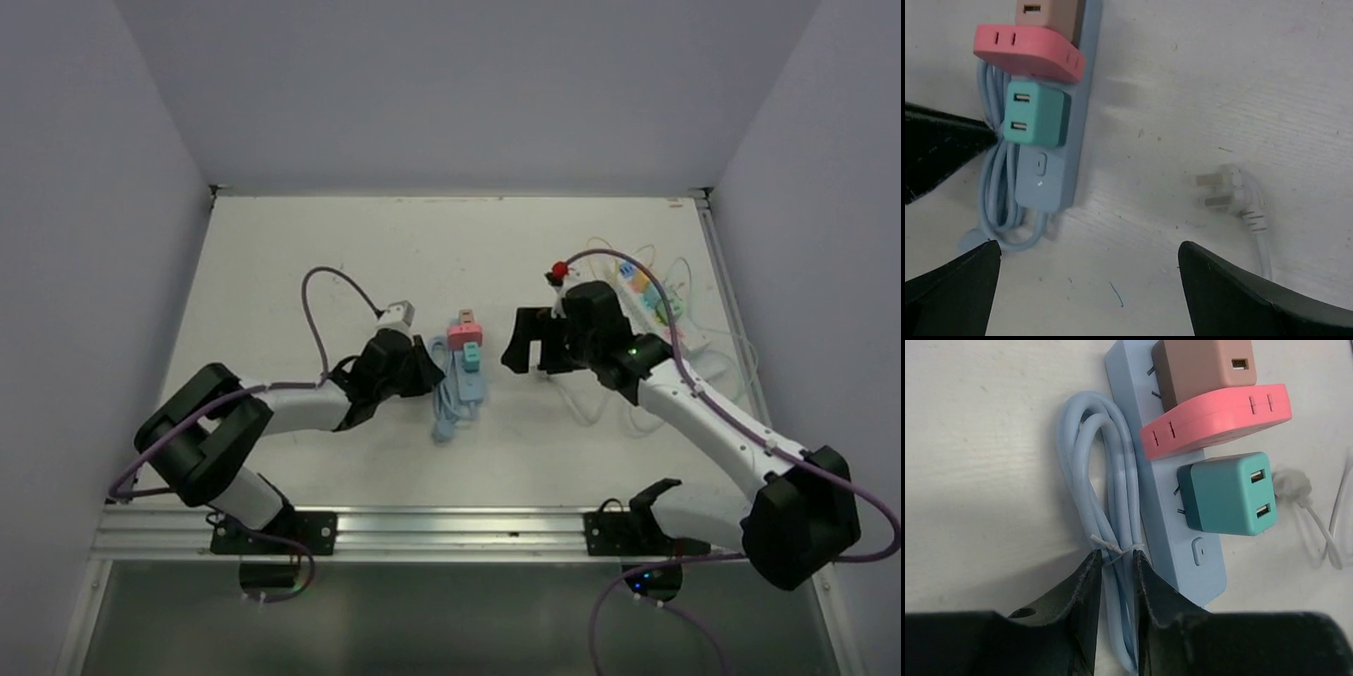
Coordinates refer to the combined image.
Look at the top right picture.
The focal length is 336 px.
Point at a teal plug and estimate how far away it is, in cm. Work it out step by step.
Pixel: (1036, 110)
Opposite edges: (1032, 145), (1040, 84)
Size in the image = √((1040 − 1032)² + (145 − 84)²) = 62 px
True size ≈ 3.8 cm
Distance from the camera = focal length × true size / size in the image = 336 × 3.8 / 62 = 20.6 cm
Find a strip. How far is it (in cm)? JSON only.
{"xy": [1077, 128], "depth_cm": 26.1}
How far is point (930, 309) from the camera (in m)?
0.088
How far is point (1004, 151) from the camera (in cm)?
28.5
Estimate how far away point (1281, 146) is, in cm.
22.0
